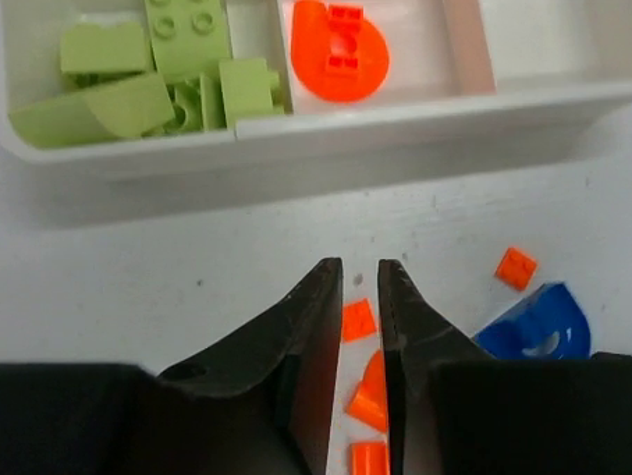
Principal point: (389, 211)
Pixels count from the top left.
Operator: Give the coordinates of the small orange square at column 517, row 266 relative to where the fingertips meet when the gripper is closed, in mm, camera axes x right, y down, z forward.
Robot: 68, 11, 114
